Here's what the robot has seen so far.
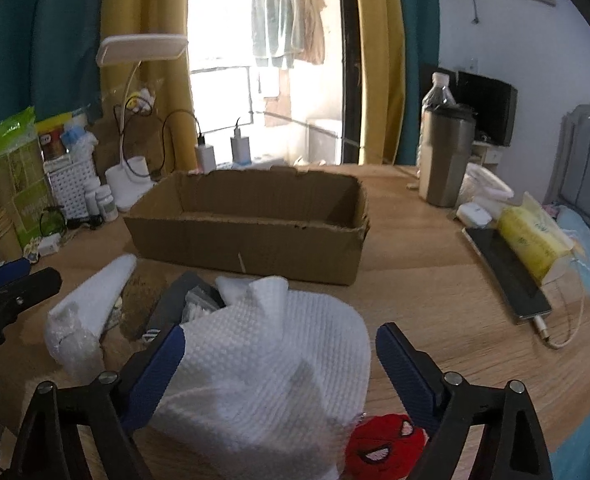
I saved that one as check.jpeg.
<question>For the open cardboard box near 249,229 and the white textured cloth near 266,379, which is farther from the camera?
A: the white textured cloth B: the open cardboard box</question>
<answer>B</answer>
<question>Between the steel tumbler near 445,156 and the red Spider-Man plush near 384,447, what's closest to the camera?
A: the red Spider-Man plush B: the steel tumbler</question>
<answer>A</answer>
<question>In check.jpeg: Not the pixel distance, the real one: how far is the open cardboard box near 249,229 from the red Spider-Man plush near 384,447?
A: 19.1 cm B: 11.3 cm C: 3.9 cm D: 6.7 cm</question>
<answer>A</answer>
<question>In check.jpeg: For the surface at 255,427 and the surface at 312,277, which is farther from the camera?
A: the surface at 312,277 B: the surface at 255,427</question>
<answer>A</answer>
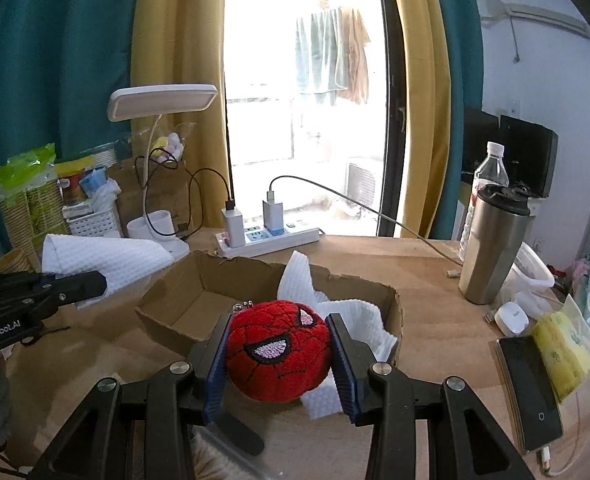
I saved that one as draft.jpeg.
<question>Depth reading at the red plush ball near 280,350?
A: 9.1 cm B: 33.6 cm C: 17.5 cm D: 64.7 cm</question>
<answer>A</answer>
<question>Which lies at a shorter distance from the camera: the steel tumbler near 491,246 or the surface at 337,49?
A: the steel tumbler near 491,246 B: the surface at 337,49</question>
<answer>A</answer>
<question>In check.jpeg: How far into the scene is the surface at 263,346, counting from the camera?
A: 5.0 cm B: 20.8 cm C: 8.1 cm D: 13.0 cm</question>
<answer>D</answer>
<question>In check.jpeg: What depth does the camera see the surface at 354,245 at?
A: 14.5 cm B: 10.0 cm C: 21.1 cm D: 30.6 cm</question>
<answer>C</answer>
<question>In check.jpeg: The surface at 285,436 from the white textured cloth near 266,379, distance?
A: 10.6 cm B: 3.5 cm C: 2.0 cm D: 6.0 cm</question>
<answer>B</answer>
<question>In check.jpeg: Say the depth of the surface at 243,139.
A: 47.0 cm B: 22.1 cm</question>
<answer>A</answer>
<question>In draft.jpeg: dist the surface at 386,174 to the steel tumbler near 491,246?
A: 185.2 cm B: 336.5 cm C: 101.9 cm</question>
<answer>C</answer>
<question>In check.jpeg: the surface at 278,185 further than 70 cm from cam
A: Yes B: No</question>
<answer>B</answer>
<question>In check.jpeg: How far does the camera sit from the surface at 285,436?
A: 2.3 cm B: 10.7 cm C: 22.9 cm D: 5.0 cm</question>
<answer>B</answer>
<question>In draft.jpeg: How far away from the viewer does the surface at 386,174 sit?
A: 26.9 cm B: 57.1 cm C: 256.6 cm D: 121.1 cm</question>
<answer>D</answer>
